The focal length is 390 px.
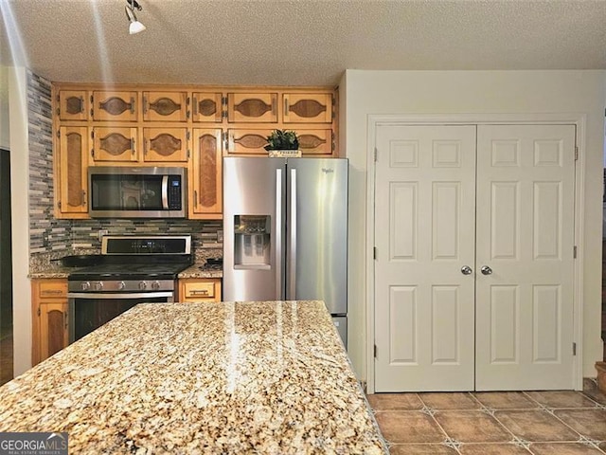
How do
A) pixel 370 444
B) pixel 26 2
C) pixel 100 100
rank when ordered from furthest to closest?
1. pixel 100 100
2. pixel 26 2
3. pixel 370 444

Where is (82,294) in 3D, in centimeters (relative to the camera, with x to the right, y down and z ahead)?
(-162, 49, 289)

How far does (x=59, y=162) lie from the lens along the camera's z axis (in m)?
3.28

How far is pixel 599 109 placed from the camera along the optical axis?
2.98 meters

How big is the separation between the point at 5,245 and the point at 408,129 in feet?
10.6

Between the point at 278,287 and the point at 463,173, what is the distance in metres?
1.64

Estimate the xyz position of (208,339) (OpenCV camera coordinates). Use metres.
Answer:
(-0.31, 0.37, 1.28)

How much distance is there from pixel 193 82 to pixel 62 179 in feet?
4.47

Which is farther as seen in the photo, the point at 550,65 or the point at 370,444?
the point at 550,65

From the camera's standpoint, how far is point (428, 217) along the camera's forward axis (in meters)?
3.02

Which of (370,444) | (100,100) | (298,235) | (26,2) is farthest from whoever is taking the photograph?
(100,100)

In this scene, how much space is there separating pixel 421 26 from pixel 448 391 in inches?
101

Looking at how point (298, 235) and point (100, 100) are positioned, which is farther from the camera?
point (100, 100)

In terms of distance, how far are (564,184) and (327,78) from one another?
200 cm

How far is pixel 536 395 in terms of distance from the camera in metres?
2.95

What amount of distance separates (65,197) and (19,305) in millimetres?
914

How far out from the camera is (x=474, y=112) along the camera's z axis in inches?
117

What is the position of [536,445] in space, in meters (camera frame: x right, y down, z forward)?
(1.38, 1.28, 2.32)

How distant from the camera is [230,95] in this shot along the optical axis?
10.9ft

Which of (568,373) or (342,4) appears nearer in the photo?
(342,4)

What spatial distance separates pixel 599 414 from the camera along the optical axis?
8.72 feet

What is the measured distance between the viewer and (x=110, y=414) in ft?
2.60

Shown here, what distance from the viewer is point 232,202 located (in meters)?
2.80
